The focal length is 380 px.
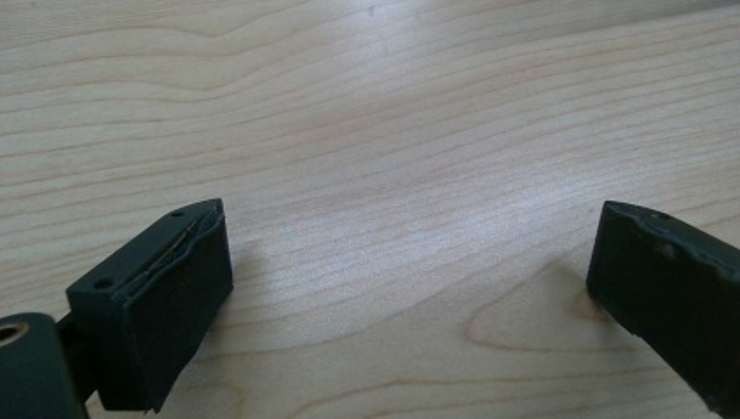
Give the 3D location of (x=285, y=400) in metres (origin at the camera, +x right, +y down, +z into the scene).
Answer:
(-0.020, 0.045, 0.088)

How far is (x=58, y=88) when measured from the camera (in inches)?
4.96

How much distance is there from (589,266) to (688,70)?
0.08 meters

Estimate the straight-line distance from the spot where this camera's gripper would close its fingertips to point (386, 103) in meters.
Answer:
0.04

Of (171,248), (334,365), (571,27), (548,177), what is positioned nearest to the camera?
(171,248)

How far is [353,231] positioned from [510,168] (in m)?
0.05

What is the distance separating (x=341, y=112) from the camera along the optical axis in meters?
0.12

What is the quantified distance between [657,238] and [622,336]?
0.04 meters

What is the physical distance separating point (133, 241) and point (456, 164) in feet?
0.28

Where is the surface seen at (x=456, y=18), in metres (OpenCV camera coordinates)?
(0.031, -0.070, 0.137)

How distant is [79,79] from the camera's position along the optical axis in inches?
5.02

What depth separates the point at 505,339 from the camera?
94 millimetres

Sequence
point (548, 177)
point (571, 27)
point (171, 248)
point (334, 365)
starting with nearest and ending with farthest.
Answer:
point (171, 248) → point (334, 365) → point (548, 177) → point (571, 27)

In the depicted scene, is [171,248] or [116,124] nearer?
[171,248]

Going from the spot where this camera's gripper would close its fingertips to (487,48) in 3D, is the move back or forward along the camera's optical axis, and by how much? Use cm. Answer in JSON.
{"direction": "forward", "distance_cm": 1.8}

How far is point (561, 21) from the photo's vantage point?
0.14 m

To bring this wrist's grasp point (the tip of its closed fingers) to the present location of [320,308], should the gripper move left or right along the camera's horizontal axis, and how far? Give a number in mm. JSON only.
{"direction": "left", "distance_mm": 22}

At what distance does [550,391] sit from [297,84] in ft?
0.37

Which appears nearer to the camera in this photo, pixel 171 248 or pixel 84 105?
pixel 171 248

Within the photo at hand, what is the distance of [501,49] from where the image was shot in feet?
0.43

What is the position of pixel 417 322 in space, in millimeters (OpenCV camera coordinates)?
(12, 28, 95)

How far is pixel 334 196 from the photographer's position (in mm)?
109

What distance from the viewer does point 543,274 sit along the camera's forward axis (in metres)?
0.10

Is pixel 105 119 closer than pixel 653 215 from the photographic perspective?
No

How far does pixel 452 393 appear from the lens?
89mm

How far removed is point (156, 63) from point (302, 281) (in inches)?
3.71

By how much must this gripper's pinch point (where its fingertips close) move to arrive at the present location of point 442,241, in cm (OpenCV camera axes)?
(1.0, 0.1, -1.0)
